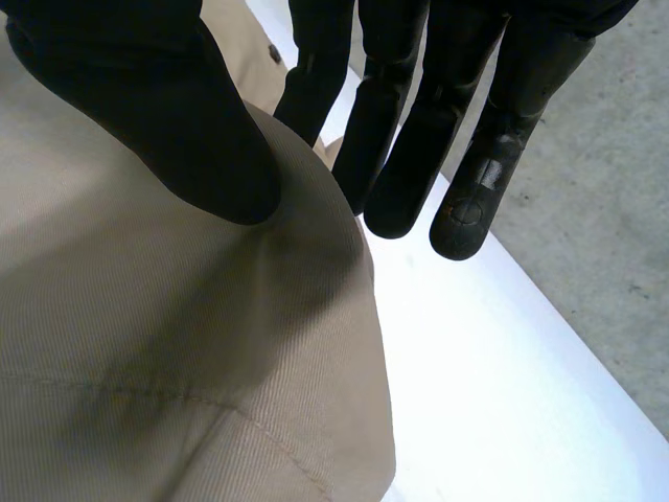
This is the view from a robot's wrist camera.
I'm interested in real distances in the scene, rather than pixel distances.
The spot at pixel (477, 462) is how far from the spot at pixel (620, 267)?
Approximately 19.1 inches.
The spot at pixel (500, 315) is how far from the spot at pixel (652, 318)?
Approximately 12.0 inches.
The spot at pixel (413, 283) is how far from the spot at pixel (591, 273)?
Approximately 16.2 inches.
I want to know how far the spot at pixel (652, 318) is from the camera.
Approximately 23.6 inches.
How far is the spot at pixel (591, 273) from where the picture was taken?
Approximately 24.8 inches.
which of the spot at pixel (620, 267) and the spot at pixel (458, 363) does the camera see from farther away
The spot at pixel (620, 267).
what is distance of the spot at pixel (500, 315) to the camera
Approximately 18.8 inches.
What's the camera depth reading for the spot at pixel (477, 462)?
Approximately 10.9 inches.
